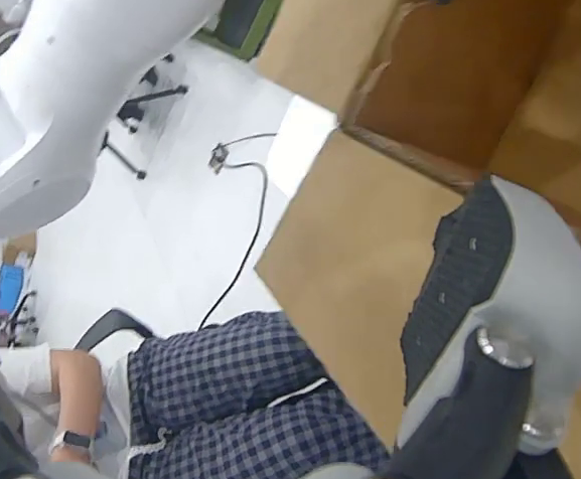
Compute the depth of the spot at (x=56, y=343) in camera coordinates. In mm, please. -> 3039
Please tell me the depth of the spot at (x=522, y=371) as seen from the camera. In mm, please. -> 75
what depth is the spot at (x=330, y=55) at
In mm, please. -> 347
